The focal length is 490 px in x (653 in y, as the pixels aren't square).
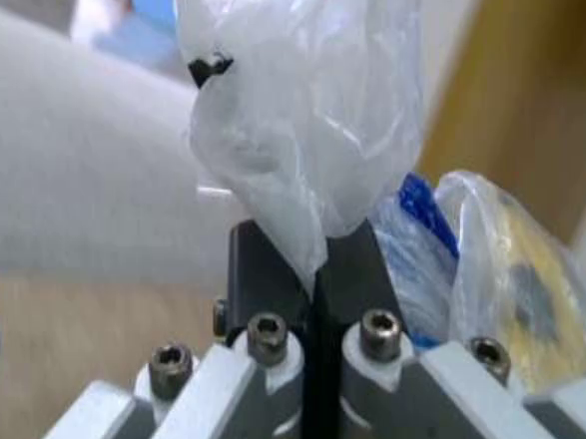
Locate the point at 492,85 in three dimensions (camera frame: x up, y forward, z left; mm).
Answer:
(78, 389, -153)

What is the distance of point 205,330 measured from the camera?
3.145 feet

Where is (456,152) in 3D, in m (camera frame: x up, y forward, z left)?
(0.040, 0.397, -0.128)

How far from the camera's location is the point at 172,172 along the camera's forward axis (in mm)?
1664

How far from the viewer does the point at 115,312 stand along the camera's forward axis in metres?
0.849

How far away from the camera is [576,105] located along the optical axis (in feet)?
1.655

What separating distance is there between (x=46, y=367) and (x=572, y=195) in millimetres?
698

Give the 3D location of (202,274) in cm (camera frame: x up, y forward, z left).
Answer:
(-10.0, 116.4, 22.3)

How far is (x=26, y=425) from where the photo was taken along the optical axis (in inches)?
22.55

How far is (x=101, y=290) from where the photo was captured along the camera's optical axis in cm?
88.4

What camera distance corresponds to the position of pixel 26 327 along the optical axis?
708mm

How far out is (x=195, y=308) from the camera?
3.283 feet

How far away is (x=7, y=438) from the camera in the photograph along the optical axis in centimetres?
54.5
